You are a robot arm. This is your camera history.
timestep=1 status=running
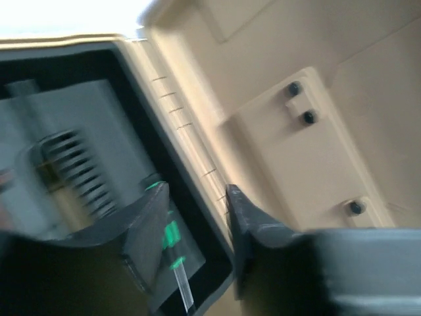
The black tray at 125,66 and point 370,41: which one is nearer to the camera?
point 370,41
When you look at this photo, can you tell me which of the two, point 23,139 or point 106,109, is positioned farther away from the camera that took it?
point 106,109
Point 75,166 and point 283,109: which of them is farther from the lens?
point 283,109
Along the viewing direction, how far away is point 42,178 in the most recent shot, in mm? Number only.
220
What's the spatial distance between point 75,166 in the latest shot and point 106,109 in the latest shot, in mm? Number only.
105
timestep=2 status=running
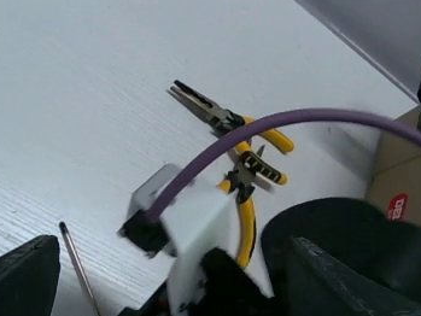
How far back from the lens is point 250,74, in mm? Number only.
603
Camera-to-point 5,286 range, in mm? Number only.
103
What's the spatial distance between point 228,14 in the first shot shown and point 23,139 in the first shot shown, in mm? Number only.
223
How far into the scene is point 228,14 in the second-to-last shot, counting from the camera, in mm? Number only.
252
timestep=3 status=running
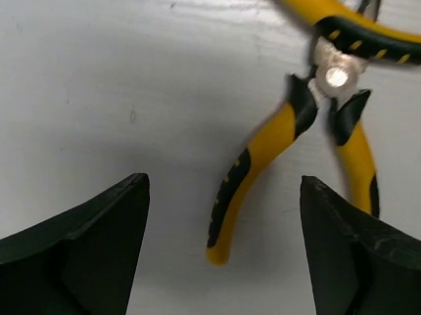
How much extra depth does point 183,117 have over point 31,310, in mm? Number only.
107
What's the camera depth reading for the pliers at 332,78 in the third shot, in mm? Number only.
160
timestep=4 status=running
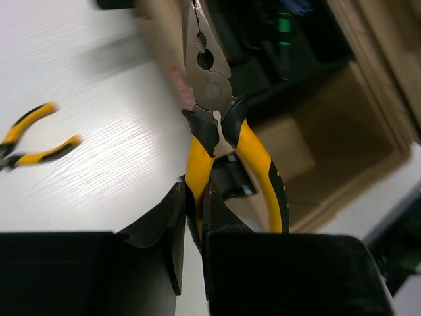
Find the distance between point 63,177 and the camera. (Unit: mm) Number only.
368
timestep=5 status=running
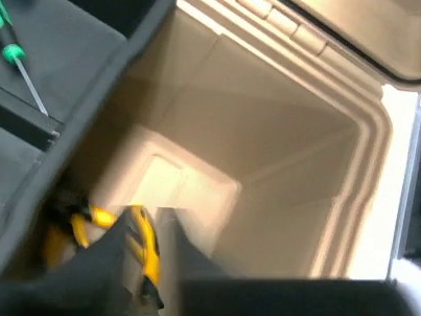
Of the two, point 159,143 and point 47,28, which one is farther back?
point 159,143
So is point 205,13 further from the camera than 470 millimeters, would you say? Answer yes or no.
No.
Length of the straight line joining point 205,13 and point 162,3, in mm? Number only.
29
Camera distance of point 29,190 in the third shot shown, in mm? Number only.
191
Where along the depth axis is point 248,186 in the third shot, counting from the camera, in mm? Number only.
177
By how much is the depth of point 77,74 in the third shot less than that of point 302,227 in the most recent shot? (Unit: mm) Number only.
83
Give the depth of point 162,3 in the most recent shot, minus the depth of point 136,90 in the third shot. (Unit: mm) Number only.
51
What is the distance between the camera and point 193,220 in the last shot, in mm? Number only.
371
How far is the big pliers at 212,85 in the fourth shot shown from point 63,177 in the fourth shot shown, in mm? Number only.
327
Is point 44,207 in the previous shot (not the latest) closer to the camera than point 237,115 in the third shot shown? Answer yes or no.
No.
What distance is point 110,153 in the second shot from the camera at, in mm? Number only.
461
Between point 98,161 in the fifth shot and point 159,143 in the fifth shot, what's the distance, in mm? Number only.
59
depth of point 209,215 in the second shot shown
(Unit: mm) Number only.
256
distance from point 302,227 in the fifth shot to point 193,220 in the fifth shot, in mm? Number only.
136
